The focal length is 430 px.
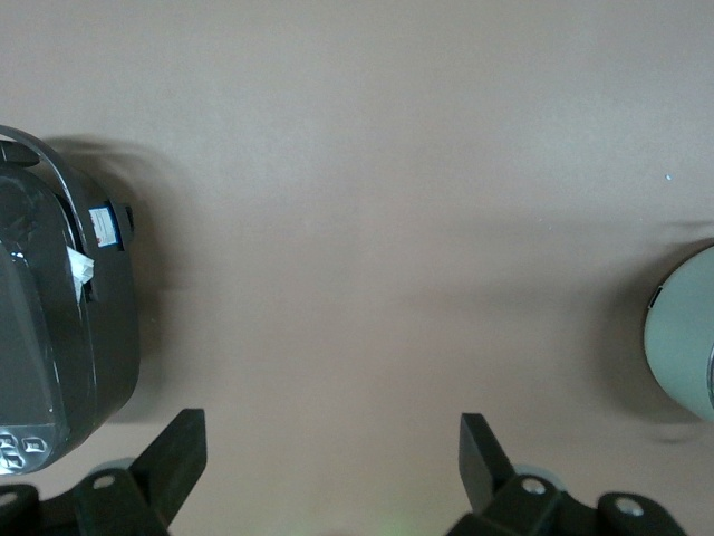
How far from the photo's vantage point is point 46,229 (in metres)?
0.439

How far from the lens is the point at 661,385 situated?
60.1cm

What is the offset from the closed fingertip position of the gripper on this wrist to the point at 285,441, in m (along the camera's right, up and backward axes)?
(-0.105, -0.195, -0.493)

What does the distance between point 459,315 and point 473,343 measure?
47 millimetres

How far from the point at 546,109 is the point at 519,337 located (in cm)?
30.6

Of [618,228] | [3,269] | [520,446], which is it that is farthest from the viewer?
[520,446]

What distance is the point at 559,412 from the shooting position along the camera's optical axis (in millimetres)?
632

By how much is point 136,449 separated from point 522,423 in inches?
23.29

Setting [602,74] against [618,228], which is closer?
[602,74]

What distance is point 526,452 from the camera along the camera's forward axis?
0.647 m

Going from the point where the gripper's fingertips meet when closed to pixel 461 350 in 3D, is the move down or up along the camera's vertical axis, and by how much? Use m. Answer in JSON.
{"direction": "down", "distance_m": 0.048}

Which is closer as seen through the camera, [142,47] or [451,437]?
[142,47]

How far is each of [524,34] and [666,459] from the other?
0.638m

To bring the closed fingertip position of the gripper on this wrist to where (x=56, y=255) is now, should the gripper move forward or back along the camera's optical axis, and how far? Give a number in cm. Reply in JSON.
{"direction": "forward", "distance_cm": 27.9}

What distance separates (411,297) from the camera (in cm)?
60.3

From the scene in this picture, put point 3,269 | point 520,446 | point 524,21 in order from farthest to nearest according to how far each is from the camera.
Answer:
1. point 520,446
2. point 524,21
3. point 3,269

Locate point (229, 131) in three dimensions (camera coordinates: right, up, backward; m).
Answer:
(-0.172, 0.186, -0.566)

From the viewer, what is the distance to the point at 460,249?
587mm

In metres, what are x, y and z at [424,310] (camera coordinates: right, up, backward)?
(0.090, -0.053, -0.606)

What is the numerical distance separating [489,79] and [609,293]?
1.084 feet

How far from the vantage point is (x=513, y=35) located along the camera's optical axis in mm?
532

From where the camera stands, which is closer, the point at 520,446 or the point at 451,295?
the point at 451,295

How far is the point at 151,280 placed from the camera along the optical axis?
611mm

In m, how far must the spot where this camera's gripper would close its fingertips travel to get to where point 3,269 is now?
0.438

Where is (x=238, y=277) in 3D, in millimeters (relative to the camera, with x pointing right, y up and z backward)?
(-171, -7, -606)

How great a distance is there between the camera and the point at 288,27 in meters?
0.538

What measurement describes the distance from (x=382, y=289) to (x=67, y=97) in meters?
0.487
